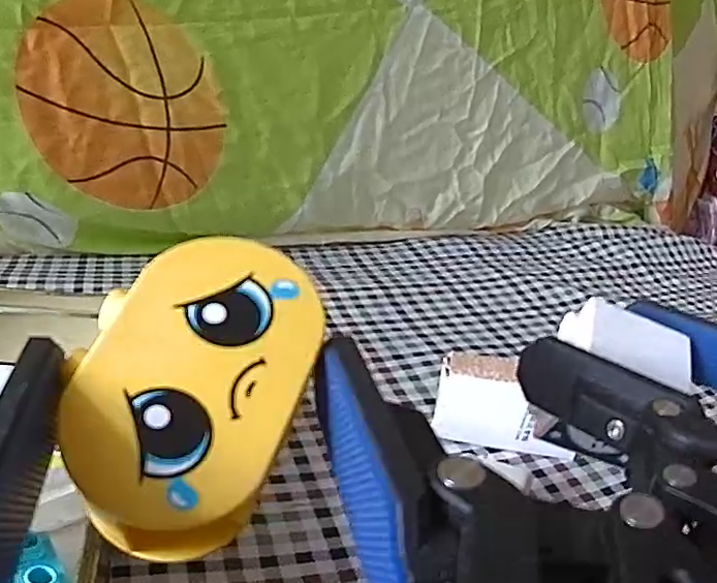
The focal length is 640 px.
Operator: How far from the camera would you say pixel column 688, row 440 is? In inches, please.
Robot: 4.5
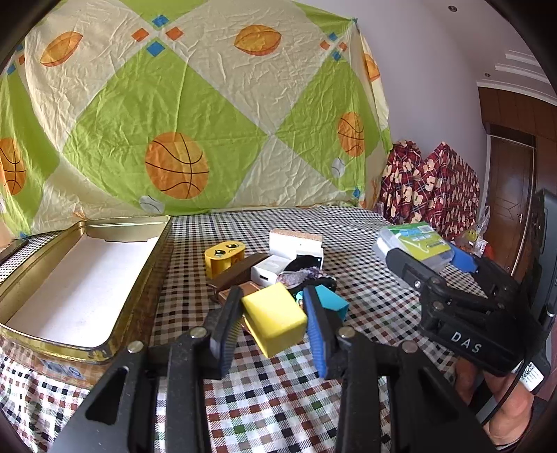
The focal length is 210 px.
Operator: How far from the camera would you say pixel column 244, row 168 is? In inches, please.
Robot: 20.0
